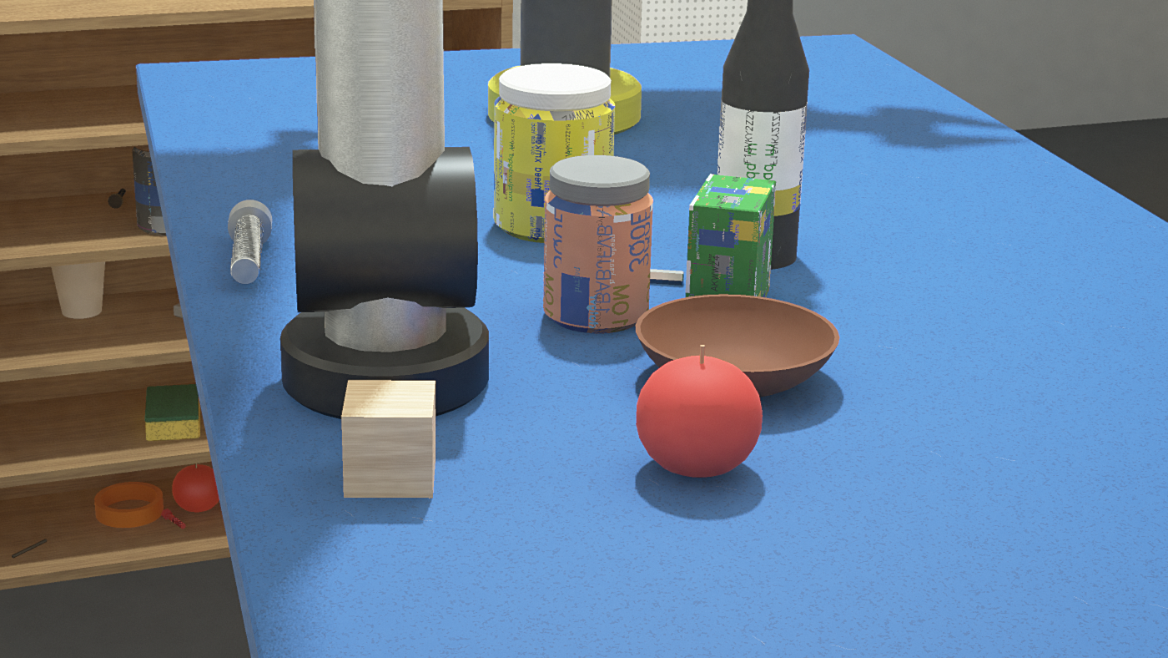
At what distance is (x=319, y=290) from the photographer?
42.57 inches

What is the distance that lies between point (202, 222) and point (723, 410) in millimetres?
554

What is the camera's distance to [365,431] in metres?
0.999

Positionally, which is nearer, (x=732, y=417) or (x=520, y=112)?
(x=732, y=417)

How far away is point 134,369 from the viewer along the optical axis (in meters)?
2.671

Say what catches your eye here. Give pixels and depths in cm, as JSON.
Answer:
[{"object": "bolt", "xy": [248, 239], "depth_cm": 131.3}, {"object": "bowl", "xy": [742, 336], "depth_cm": 120.6}]

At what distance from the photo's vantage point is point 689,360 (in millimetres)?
1036

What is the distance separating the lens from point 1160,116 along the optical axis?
4.721m

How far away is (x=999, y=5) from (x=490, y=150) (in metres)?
3.093

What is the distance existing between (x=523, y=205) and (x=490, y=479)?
38.4cm

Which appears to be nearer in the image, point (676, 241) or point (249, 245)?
point (249, 245)

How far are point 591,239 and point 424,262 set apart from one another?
158 millimetres

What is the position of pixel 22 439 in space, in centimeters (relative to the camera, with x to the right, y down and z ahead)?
(-74.2, 14.6, 252.4)

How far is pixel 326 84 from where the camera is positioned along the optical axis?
3.536ft

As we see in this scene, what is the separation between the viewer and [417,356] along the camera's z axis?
1103mm

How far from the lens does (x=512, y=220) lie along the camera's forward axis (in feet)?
4.562

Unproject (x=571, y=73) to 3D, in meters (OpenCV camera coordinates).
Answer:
(-0.009, -0.186, 1.394)
